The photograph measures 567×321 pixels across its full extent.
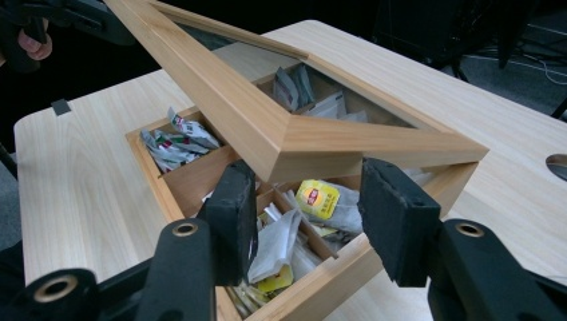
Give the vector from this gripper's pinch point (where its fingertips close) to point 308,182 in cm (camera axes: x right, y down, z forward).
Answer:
(1.2, 1.2, 12.7)

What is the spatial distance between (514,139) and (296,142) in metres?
0.396

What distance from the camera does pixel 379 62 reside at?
0.512 m

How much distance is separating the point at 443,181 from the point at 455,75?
170.5 cm

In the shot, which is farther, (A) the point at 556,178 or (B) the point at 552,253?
(A) the point at 556,178

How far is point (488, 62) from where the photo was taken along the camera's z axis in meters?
1.728

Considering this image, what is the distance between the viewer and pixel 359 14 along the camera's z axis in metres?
1.532

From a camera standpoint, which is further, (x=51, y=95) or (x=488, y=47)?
(x=488, y=47)

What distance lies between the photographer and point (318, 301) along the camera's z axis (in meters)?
0.187

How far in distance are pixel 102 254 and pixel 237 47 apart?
0.785 feet

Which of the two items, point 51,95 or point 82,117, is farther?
point 51,95

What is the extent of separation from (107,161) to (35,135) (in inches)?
5.75

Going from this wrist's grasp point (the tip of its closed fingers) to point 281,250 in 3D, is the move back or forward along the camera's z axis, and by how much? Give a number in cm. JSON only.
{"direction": "forward", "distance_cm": 6.5}

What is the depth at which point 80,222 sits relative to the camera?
305 millimetres

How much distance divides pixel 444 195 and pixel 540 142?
0.232 metres

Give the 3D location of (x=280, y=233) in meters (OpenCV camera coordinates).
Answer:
(-0.002, 0.048, 0.190)

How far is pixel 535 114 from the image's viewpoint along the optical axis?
1.288 feet

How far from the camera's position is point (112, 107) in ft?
1.492

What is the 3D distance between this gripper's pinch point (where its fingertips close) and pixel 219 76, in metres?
0.055

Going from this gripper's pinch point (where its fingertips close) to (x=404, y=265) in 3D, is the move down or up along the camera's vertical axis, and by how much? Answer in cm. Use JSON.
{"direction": "down", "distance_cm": 1.9}

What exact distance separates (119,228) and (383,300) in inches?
10.29

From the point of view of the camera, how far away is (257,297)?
0.183m

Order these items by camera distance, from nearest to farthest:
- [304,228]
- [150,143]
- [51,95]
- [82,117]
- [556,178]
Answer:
[304,228], [150,143], [556,178], [82,117], [51,95]

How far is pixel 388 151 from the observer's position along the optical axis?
0.373 ft

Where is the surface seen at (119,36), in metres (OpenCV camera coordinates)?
(-0.118, -0.090, 0.209)

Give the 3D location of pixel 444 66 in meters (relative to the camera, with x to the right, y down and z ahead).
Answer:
(0.953, -0.554, 1.702)

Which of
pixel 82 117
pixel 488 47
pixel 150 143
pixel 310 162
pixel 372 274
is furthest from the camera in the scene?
pixel 488 47
